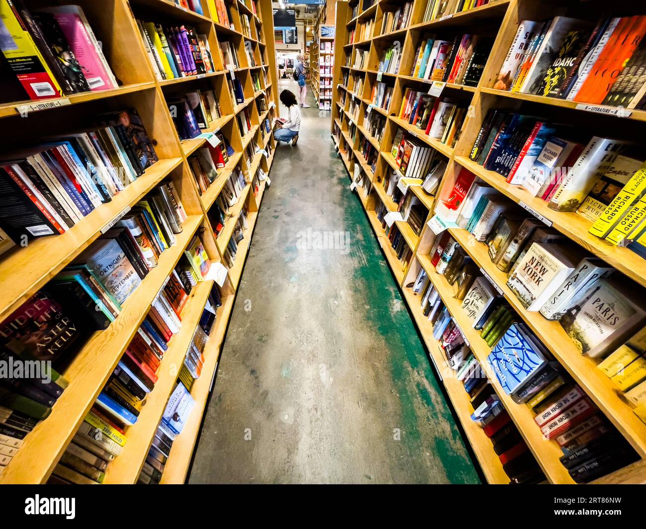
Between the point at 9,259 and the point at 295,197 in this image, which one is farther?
the point at 295,197

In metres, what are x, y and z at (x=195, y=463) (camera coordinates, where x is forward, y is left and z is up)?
(1.21, 0.64, -1.00)

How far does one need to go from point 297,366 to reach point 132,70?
172cm

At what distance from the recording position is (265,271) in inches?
91.8

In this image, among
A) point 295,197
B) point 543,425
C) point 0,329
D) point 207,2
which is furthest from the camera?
point 295,197

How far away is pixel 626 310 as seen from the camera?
0.72 meters

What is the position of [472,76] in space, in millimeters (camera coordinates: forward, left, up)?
(1292, -801, 1007)

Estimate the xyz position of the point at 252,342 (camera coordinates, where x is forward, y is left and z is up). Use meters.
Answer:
(1.74, 0.51, -0.56)

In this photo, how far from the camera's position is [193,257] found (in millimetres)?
1430

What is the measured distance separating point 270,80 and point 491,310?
5.47 m

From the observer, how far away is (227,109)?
6.82ft

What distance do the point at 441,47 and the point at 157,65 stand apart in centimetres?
165

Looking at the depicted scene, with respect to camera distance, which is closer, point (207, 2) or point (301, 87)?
point (207, 2)

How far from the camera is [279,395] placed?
146 centimetres

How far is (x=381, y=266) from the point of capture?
7.90 ft

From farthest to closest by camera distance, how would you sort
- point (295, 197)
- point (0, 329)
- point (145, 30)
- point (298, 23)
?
1. point (298, 23)
2. point (295, 197)
3. point (145, 30)
4. point (0, 329)

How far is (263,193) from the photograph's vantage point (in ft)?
11.7

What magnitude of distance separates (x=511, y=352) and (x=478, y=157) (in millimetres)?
954

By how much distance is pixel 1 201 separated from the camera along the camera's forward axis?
0.62m

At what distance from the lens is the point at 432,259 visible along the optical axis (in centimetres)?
171

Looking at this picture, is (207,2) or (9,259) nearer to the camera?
(9,259)

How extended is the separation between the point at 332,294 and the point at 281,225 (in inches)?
50.9

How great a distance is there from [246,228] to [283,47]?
19.3 meters
